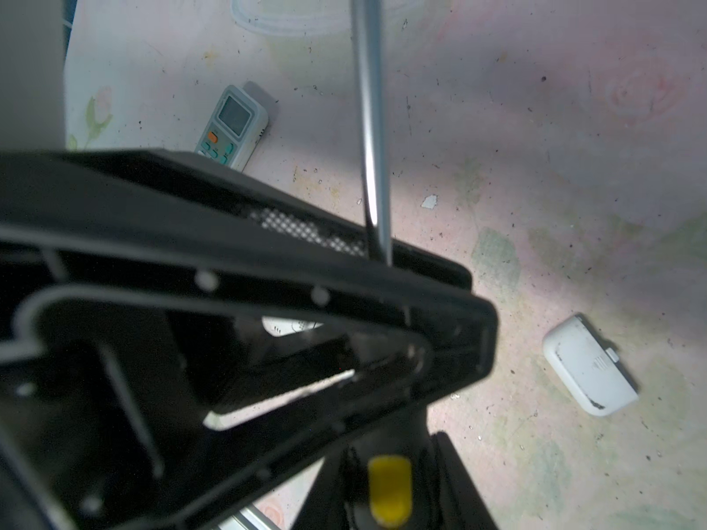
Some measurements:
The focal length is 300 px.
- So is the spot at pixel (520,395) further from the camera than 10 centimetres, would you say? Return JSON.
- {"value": true}
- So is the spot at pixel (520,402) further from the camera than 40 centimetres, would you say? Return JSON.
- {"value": false}
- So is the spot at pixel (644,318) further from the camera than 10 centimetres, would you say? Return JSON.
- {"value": true}
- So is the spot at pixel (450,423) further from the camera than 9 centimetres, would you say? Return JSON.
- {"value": true}
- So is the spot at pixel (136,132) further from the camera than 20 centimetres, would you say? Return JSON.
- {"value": true}
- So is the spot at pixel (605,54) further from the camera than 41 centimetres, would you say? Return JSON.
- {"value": false}
